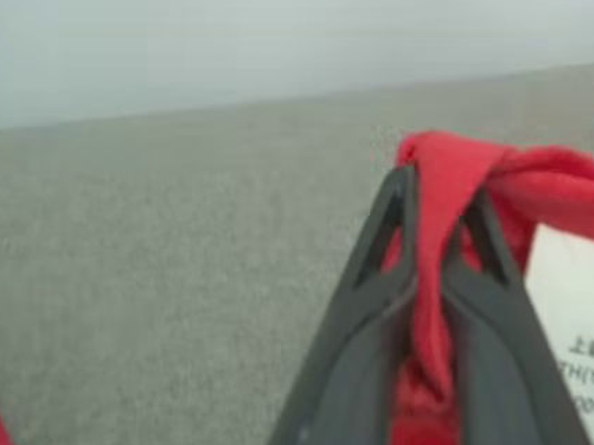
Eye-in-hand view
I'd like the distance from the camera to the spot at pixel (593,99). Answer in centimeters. 39.4 centimeters
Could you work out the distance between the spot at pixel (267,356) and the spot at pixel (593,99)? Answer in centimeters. 26.6 centimeters
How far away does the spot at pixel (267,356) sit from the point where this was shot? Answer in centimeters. 25.1 centimeters
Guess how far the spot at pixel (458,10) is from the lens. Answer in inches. 21.1 inches
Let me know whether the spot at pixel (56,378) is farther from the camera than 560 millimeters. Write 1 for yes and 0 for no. 0
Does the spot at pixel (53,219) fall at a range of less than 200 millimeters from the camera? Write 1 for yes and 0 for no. 0
